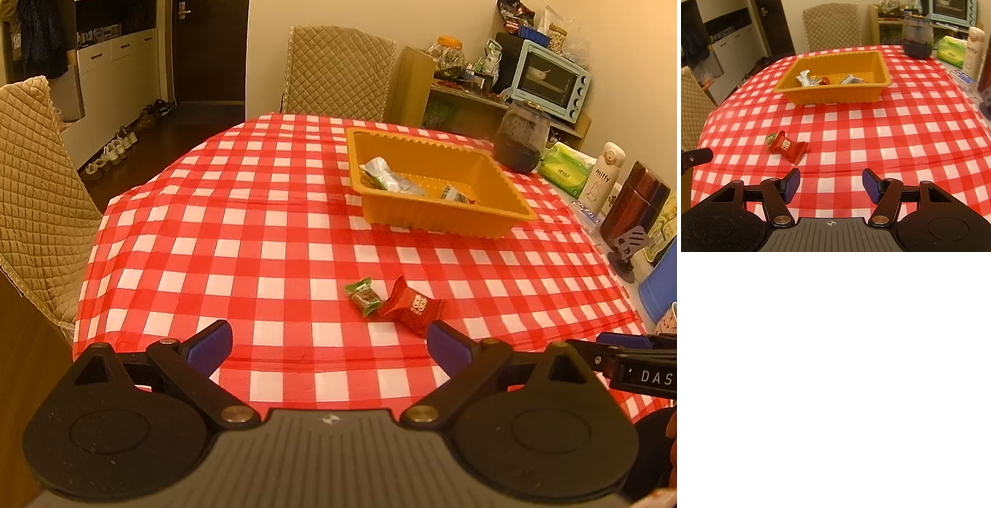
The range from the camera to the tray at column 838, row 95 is 38.1 centimeters.
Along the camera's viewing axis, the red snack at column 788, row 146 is 30.1 centimeters out.
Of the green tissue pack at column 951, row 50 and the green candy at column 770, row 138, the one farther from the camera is the green tissue pack.
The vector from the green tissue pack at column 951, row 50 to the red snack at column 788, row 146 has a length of 66.6 centimeters.
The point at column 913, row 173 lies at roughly 25.0 centimeters from the camera.
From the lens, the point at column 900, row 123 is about 33.4 centimeters away.
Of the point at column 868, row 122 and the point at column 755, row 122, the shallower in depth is the point at column 868, row 122.
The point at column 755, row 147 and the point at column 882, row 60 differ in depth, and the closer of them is the point at column 755, row 147.
